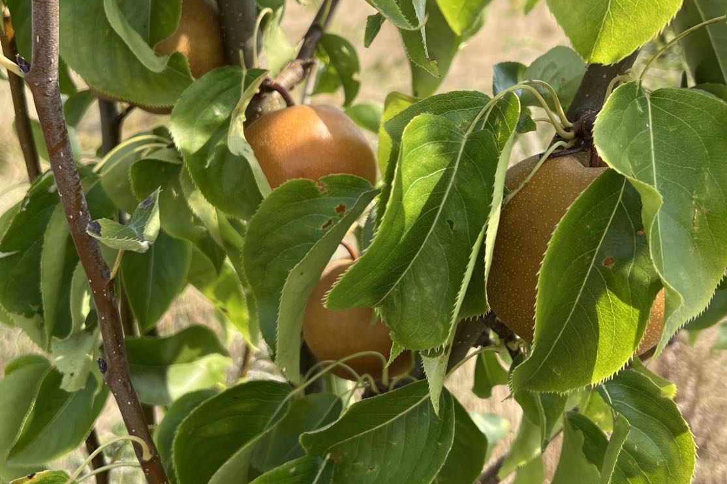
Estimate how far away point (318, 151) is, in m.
0.63
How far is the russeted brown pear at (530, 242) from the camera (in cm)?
45.1
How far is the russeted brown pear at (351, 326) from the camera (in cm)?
61.0
